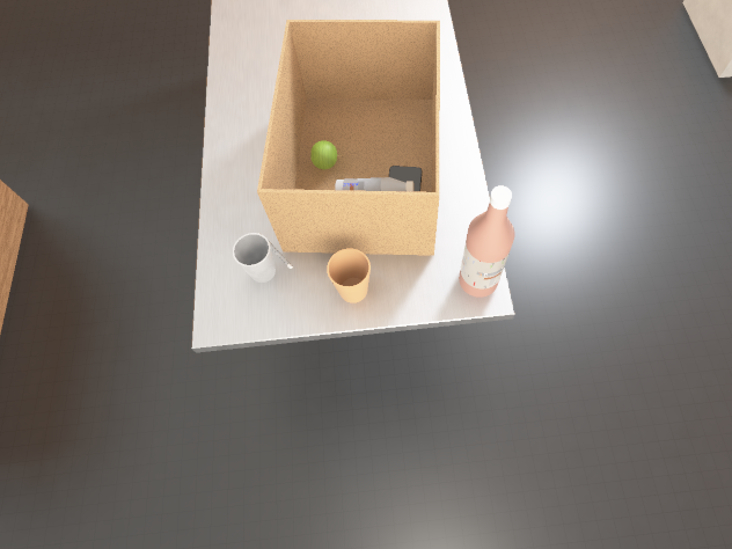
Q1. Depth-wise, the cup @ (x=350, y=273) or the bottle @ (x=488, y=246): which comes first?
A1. The bottle is closer to the camera.

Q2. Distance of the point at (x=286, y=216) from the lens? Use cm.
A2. Looks like 101 centimeters.

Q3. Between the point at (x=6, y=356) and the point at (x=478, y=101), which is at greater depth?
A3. The point at (x=478, y=101), it's more distant.

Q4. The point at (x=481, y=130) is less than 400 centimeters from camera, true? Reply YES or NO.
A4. YES

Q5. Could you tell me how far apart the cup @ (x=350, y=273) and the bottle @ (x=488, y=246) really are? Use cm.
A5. Close to 30 centimeters.

